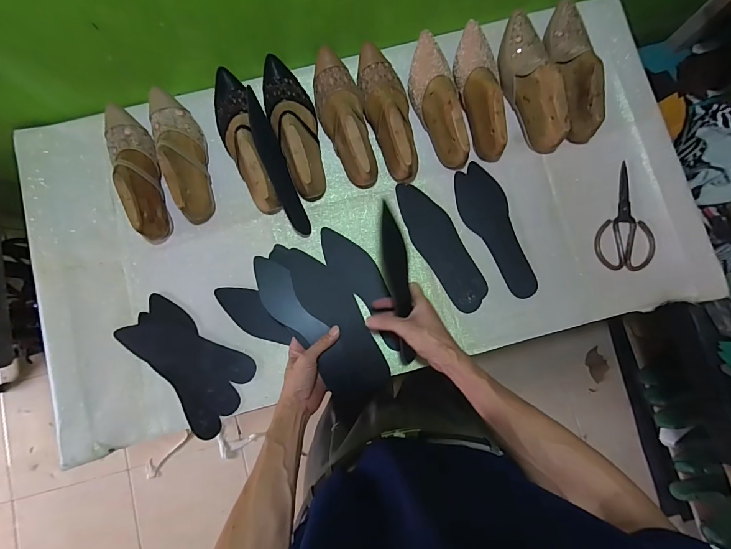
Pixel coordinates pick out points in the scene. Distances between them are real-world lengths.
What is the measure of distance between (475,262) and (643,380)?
98.3cm

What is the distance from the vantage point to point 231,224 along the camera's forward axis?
0.69 meters

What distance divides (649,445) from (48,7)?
207.6 centimetres

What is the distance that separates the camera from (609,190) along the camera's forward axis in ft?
2.34

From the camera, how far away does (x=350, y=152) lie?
0.64 m

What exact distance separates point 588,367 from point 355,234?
1.27m

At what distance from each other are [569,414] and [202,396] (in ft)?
4.63

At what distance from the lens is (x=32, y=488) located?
1.45m

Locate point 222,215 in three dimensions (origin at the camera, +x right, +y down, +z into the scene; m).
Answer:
(-0.271, -0.111, 0.690)

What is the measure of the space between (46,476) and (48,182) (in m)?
1.41

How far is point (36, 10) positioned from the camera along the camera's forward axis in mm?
509

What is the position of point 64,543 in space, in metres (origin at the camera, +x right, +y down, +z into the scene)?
(-1.203, 1.077, 1.460)

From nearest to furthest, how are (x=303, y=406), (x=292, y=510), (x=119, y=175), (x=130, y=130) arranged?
(x=292, y=510), (x=303, y=406), (x=119, y=175), (x=130, y=130)

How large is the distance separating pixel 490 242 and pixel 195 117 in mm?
622

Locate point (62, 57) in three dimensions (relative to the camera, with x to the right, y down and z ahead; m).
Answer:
(-0.493, -0.352, 0.593)

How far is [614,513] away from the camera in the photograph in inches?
13.36

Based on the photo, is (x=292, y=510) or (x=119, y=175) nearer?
(x=292, y=510)

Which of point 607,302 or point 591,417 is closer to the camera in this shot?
point 607,302

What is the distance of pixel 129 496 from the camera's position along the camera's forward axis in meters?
1.42

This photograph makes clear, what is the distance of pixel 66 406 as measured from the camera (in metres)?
0.65

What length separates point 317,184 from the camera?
2.144 feet

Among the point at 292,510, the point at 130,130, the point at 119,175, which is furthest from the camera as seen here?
the point at 130,130

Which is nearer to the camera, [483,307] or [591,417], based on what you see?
[483,307]
